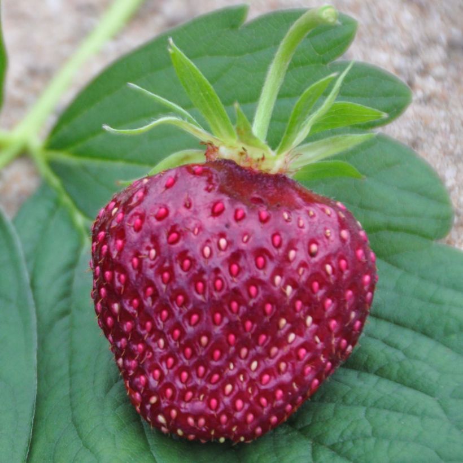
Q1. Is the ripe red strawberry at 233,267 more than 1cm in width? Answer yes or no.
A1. Yes.

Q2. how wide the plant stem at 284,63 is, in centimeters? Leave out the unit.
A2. 0.2

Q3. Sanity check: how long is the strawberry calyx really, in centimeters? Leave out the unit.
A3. 3.1

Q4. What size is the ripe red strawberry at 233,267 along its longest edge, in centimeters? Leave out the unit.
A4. 4.7

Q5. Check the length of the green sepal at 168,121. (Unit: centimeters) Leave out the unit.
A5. 1.3

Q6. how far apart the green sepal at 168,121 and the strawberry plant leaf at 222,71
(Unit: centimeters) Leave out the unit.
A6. 2.8

